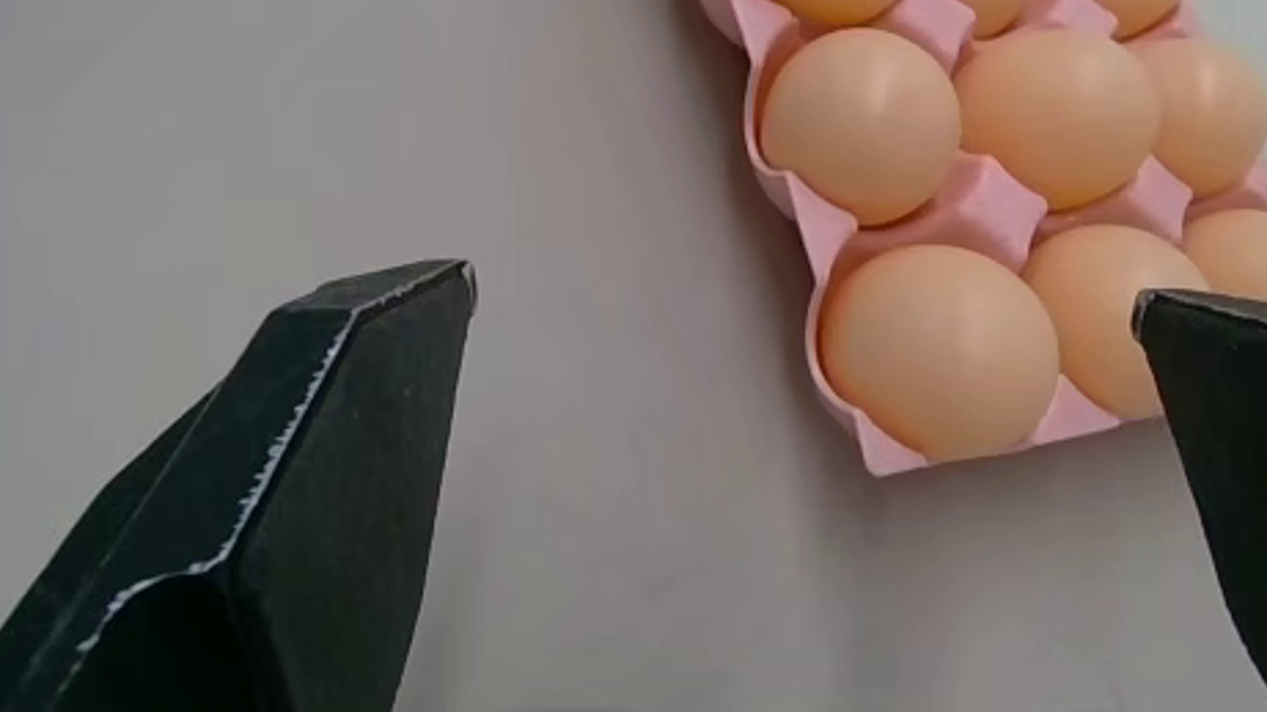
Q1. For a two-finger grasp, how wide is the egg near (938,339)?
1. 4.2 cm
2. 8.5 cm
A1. 1

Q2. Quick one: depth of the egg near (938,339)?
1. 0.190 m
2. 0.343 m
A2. 1

